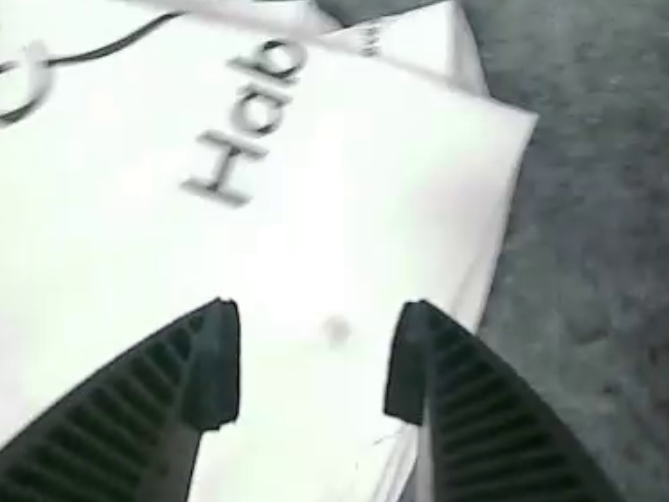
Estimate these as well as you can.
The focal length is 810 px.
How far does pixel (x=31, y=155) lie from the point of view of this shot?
About 9.6 in.
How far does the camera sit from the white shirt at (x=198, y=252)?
Roughly 9.5 in from the viewpoint.
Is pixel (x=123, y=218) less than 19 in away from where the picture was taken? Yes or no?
Yes
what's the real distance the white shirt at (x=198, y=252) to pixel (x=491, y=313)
I'd say 3.6 in.
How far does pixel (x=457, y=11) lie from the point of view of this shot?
Around 10.1 in.
